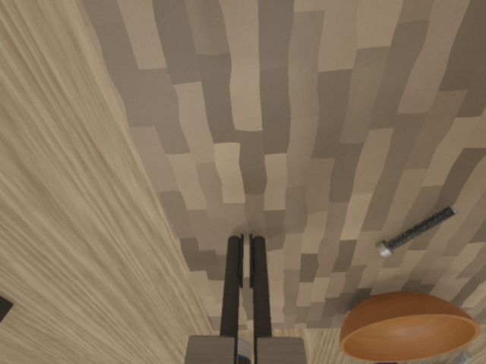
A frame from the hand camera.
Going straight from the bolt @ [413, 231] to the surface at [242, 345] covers 8.0 in.
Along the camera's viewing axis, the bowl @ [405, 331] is 8.3 in out.
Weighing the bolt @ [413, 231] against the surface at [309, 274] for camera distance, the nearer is the bolt @ [413, 231].
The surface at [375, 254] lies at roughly 6.3 in from the camera.
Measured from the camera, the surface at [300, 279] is 7.1 in away.
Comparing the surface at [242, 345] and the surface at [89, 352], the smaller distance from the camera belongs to the surface at [242, 345].
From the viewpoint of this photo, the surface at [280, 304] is 8.1 in away.
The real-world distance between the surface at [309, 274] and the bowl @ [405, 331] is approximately 4.7 in.
